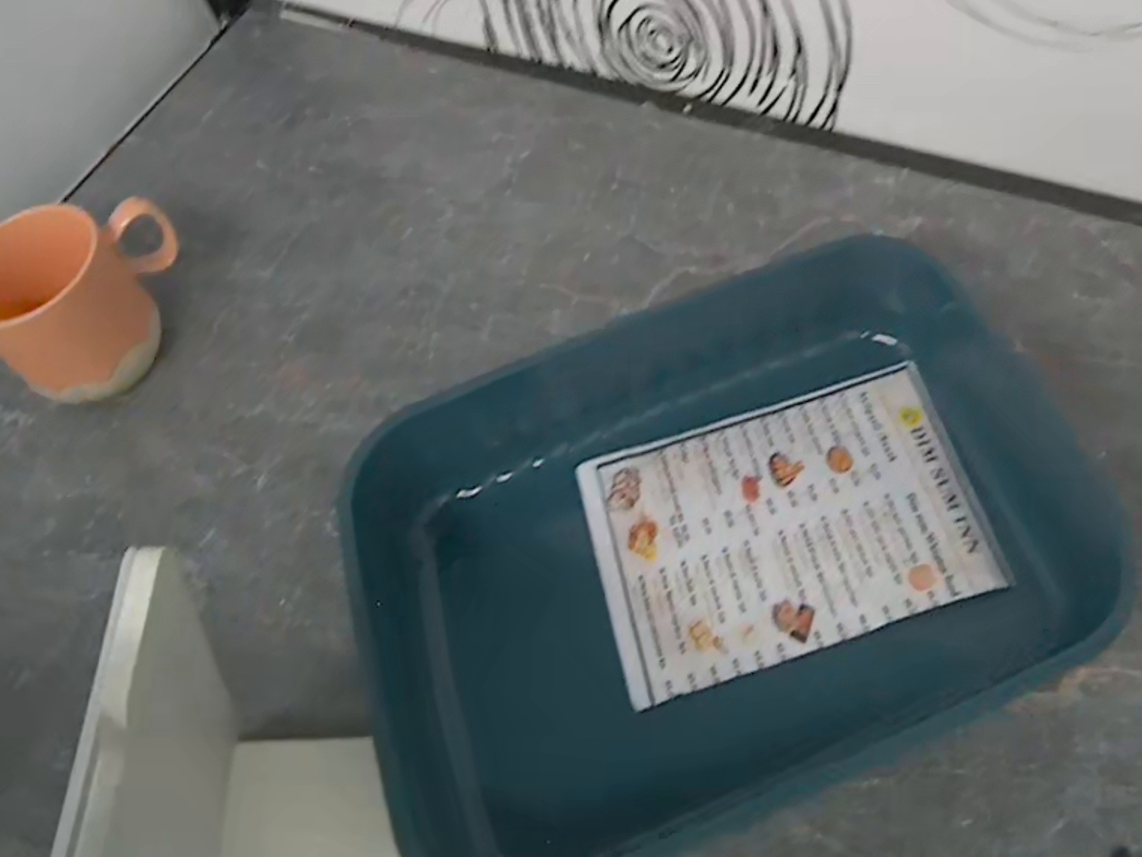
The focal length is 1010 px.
Would lifting the orange mug straight up in the picture leave it on the right side of the image?
Answer:
no
In this photo, which edge of the orange mug faces toward the DIM SUM INN menu: left or right?
Answer:
right
To lose sight of the DIM SUM INN menu as quickly as possible by panning, which way should the camera go, left or right?
Answer:
left
